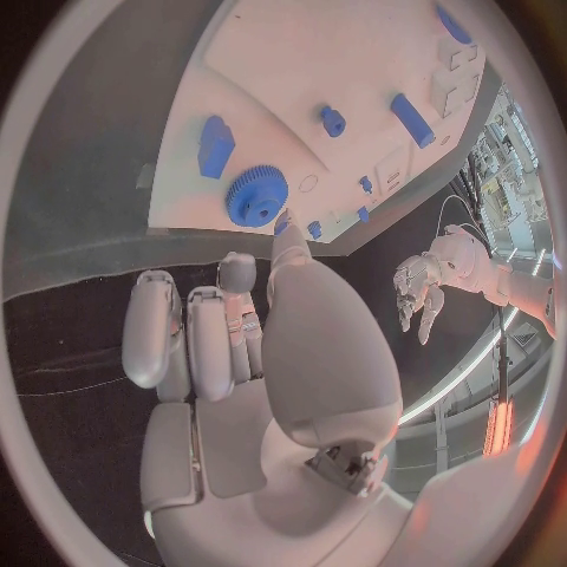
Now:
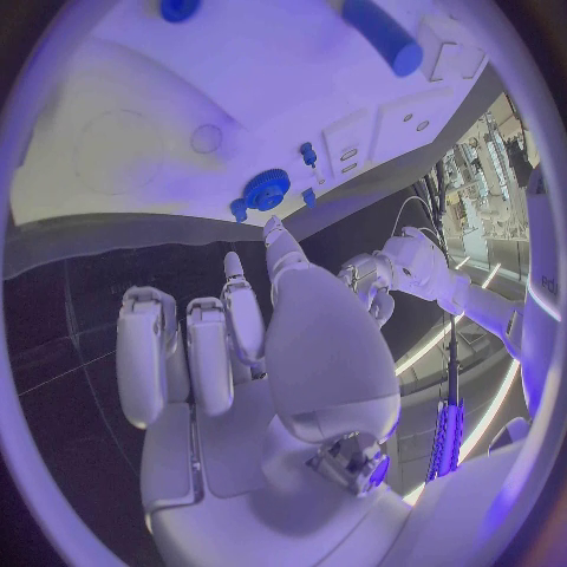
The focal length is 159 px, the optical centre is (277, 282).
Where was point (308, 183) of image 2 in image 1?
[362, 203]
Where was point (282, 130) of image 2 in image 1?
[350, 171]
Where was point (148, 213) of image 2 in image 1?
[254, 232]
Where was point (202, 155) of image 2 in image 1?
[302, 192]
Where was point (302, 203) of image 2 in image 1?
[358, 219]
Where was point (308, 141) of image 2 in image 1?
[365, 175]
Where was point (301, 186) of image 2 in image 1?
[357, 206]
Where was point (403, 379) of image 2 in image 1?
[456, 395]
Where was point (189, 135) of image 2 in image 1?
[298, 180]
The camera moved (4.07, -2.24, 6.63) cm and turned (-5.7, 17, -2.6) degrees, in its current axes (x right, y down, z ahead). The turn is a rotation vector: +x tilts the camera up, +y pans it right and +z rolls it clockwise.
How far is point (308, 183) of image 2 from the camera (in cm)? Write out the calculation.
Match in image 1: (362, 203)
Lens distortion: too large to triangulate
Depth: about 23.3 cm
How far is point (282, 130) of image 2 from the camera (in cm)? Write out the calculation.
Match in image 1: (350, 171)
Lens distortion: too large to triangulate
Depth: about 11.3 cm
